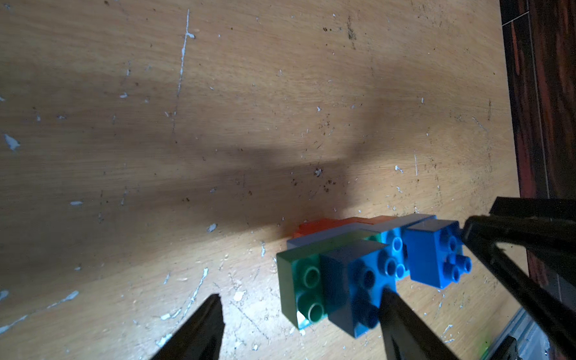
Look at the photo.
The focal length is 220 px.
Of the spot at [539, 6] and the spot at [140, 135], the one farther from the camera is the spot at [539, 6].
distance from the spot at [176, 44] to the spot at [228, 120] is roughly 0.057 m
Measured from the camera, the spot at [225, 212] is 0.163 m away.
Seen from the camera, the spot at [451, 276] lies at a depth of 0.121 m.
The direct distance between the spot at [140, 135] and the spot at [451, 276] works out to 0.202 m.
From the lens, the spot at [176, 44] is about 0.153 m away.
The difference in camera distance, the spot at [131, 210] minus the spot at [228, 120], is -0.031 m.
